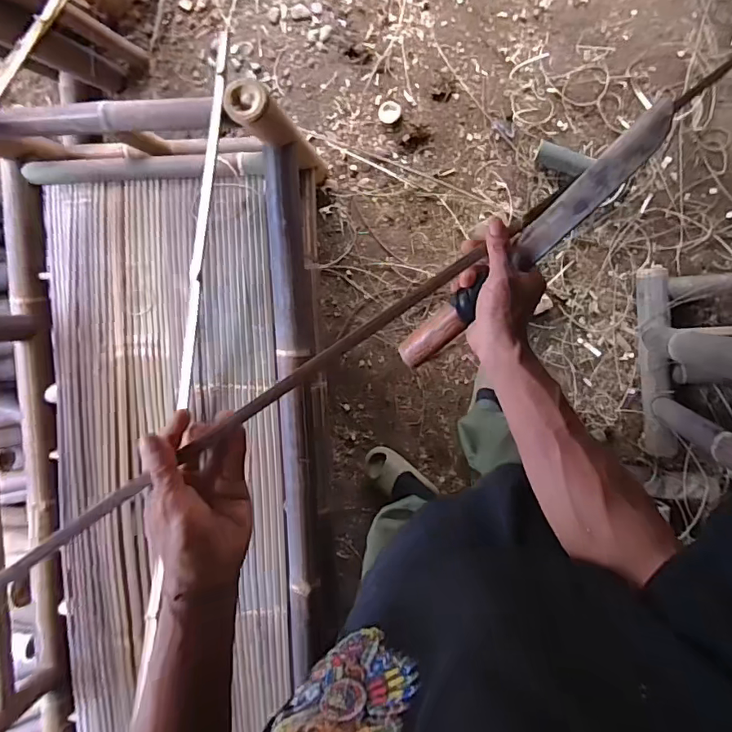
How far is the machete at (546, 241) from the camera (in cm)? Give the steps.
Opposite edges: (406, 364), (675, 110)
Actual size: about 36.0 cm
Size in the image = sqrt((675 - 406)^2 + (364 - 110)^2) = 370 px
Focal length: about 490 px
Depth = focal length * actual size / size in the image = 490 * 36.0 / 370 = 47.7 cm
